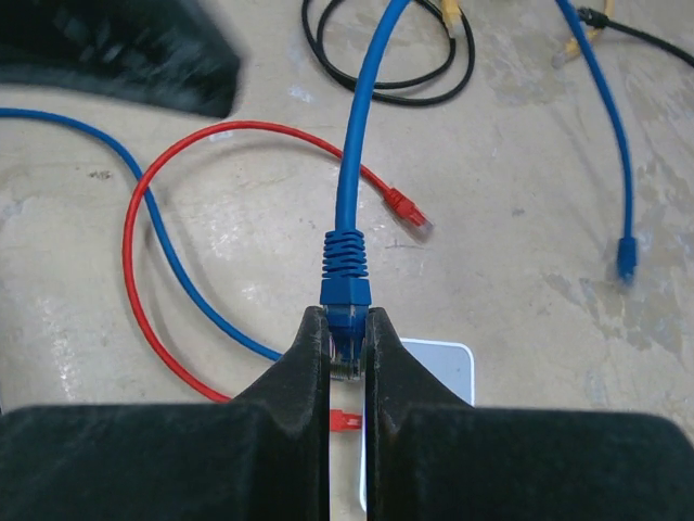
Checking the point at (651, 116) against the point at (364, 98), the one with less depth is the point at (364, 98).
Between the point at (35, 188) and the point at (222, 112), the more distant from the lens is the point at (35, 188).
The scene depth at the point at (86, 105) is 34.2 centimetres.
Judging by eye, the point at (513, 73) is 40.6 centimetres from the camera.
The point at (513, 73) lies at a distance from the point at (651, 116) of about 13.2 centimetres.
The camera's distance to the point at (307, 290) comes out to 32.2 centimetres.
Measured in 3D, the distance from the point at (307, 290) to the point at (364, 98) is 18.6 centimetres.
